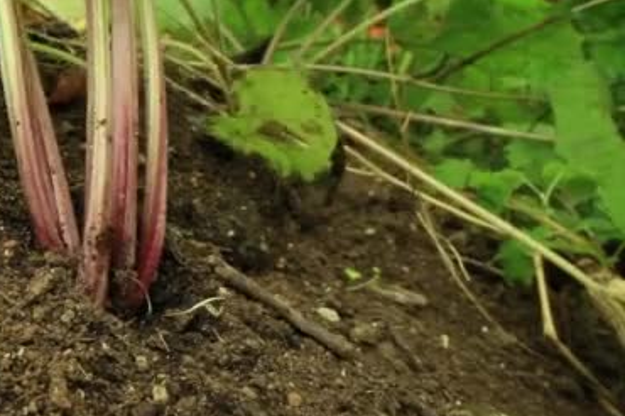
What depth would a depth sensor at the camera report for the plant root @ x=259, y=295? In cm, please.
69.1 cm from the camera.

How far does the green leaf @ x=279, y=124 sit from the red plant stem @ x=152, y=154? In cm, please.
Estimated: 10.7 cm.

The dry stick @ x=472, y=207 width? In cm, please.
Best guess: 0.5 cm.

